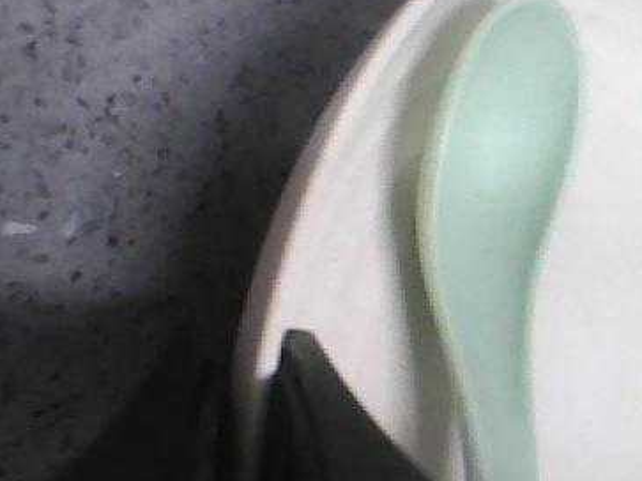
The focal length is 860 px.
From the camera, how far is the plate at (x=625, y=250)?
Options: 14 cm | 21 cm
21 cm
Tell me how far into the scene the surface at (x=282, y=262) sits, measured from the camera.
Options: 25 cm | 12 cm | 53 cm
12 cm
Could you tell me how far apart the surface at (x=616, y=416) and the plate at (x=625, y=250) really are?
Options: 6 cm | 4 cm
4 cm
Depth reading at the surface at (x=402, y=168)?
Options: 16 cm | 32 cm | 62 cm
16 cm
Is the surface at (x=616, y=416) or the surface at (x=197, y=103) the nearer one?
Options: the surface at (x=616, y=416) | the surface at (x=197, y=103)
the surface at (x=197, y=103)
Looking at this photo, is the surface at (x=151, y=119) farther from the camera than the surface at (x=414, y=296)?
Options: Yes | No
No
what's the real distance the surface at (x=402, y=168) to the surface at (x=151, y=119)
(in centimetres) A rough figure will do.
5 cm
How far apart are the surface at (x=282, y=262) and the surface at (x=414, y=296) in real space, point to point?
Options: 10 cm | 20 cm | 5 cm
5 cm
